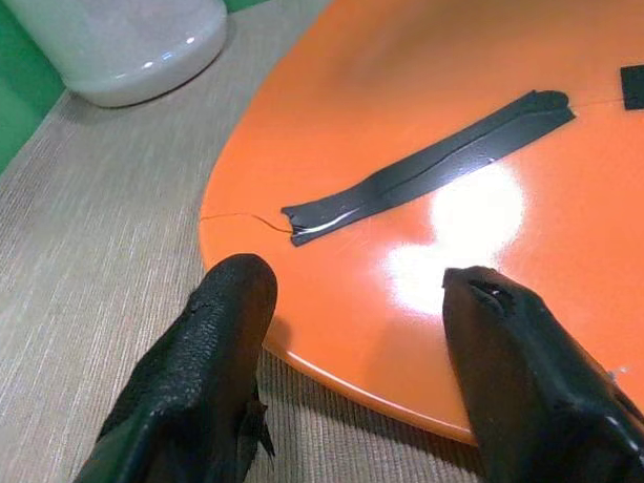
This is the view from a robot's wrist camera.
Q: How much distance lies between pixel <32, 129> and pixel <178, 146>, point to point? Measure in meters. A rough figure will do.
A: ~0.11 meters
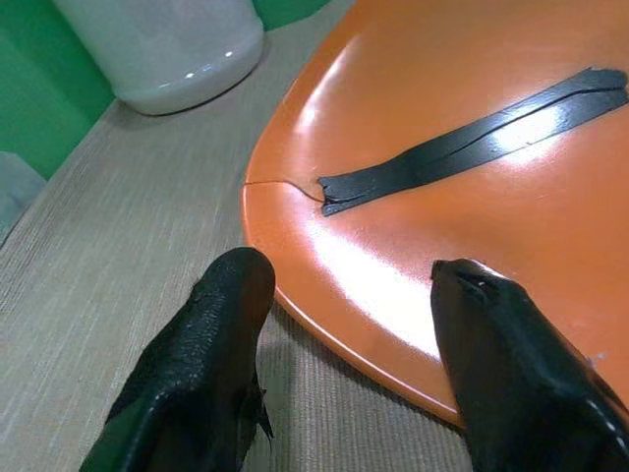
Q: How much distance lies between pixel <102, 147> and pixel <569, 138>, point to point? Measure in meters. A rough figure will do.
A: ~0.24 meters
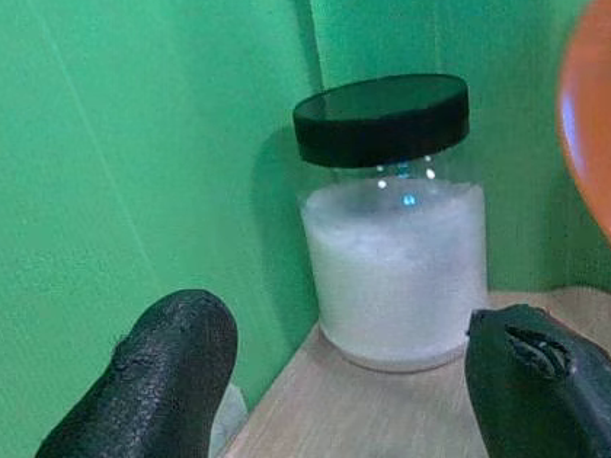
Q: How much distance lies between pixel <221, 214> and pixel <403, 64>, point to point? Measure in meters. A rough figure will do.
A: ~0.16 meters
